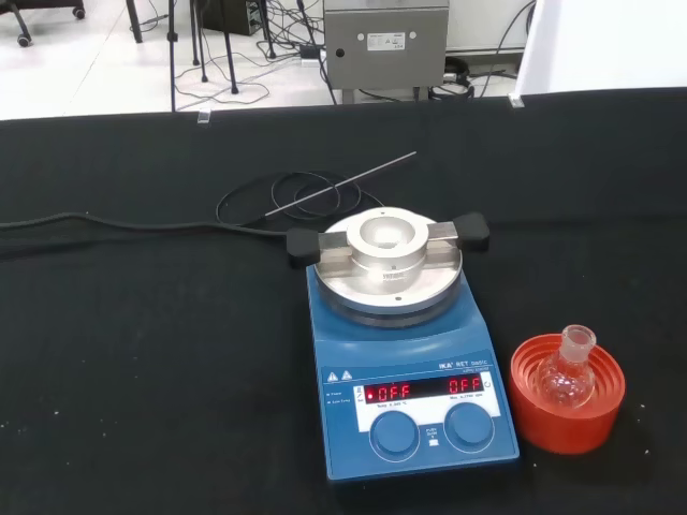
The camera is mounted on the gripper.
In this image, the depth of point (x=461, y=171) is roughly 90.3 cm.
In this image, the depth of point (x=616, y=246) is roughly 77.4 cm.
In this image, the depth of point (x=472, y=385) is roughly 56.1 cm.
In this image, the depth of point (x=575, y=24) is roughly 179.5 cm.
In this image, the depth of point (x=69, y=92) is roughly 271.6 cm.
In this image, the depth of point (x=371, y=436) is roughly 53.9 cm.
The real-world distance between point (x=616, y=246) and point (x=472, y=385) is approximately 32.2 cm.
